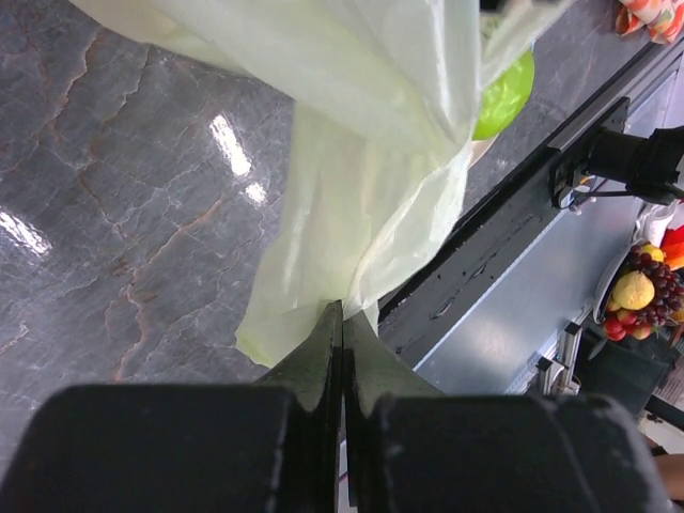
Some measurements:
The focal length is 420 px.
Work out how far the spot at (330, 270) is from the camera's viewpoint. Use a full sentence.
The camera is separated from the spot at (330, 270) by 14.2cm.
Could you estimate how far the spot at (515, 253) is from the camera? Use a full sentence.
The spot at (515, 253) lies at roughly 57.6cm from the camera.
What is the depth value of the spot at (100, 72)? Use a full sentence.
Looking through the camera, the spot at (100, 72) is about 19.2cm away.
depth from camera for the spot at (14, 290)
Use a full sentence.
The distance from the camera to the spot at (14, 290) comes out to 20.5cm.
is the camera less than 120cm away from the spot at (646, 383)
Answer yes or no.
No.
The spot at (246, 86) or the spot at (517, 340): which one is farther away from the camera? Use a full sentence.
Between the spot at (246, 86) and the spot at (517, 340), the one lying at greater depth is the spot at (517, 340).
